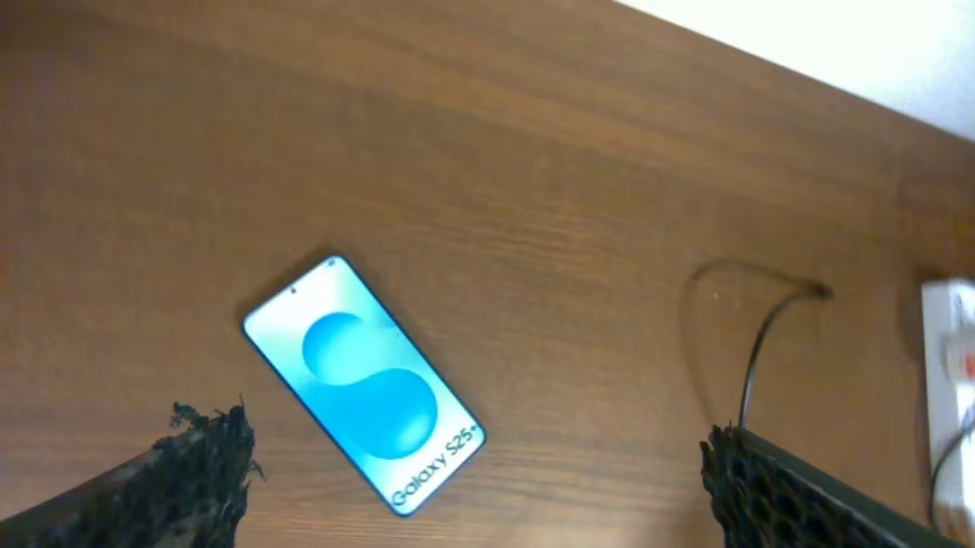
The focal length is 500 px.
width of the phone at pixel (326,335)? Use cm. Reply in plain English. Width-wise, the phone at pixel (326,335) comes in at 7.4 cm.
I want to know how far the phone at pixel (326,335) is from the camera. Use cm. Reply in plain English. The depth of the phone at pixel (326,335) is 30.8 cm.
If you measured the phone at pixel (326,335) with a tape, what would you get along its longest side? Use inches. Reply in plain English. The longest side of the phone at pixel (326,335) is approximately 6.2 in.
